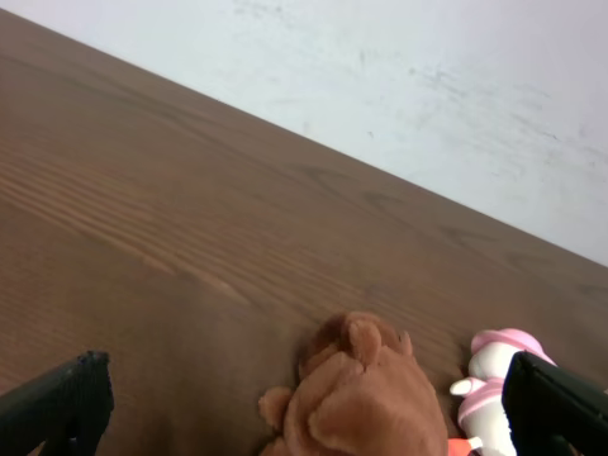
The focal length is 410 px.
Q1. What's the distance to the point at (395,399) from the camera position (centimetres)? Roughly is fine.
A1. The point at (395,399) sits about 19 cm away.

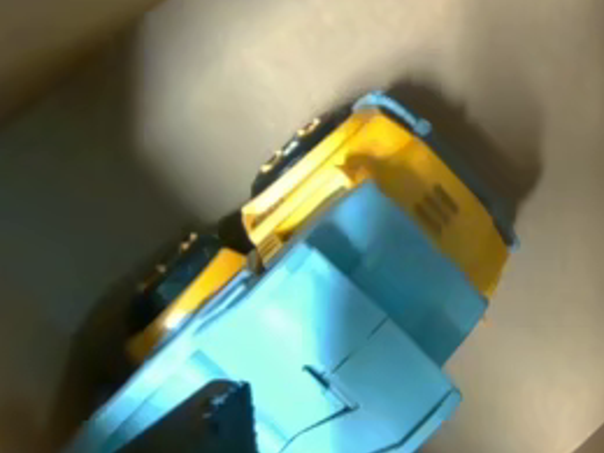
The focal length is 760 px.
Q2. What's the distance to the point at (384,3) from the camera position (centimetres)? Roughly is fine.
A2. The point at (384,3) sits about 21 cm away.

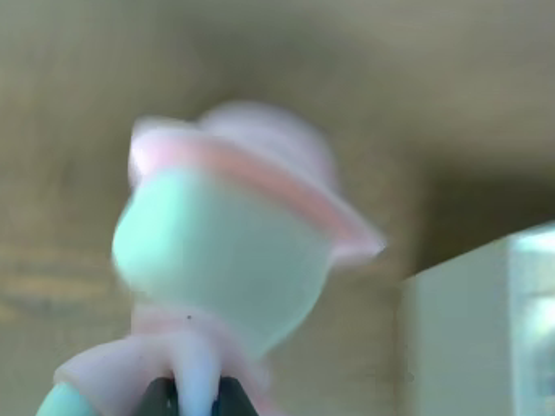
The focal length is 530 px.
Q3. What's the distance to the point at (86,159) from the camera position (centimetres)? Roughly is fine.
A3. The point at (86,159) sits about 27 cm away.

